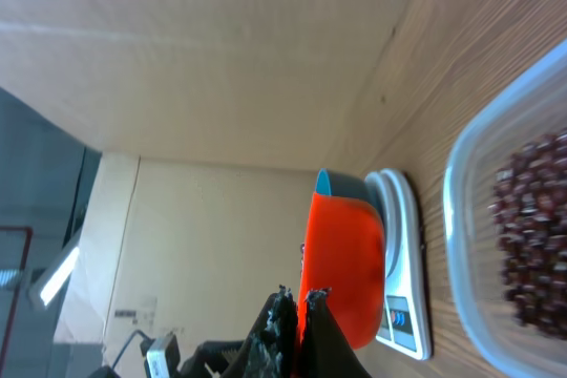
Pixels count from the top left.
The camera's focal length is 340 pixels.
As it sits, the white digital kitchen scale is 1.6 in tall.
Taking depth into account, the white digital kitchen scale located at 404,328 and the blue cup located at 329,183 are 7.0 in apart.
